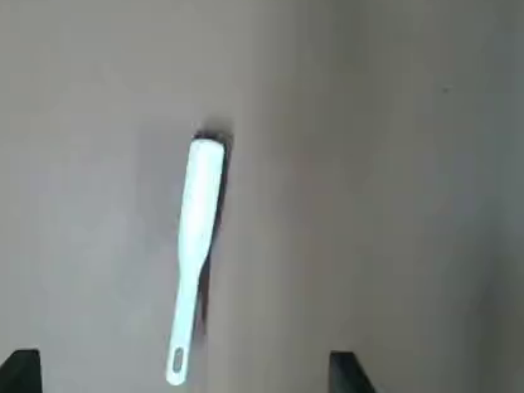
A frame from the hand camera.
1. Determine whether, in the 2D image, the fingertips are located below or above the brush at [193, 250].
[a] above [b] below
[b] below
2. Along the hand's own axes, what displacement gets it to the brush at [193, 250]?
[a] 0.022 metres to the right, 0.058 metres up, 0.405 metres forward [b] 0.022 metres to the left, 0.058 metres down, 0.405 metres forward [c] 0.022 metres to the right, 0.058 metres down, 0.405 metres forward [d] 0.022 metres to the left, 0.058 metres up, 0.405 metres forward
[b] 0.022 metres to the left, 0.058 metres down, 0.405 metres forward
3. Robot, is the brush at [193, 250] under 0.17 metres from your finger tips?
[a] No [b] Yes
[a] No
